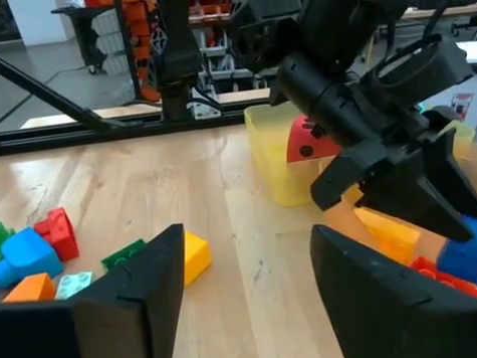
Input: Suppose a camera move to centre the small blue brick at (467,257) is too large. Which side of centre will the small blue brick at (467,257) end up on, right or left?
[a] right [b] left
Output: [b] left
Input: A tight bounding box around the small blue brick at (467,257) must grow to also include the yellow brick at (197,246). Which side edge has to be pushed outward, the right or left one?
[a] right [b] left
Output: [b] left
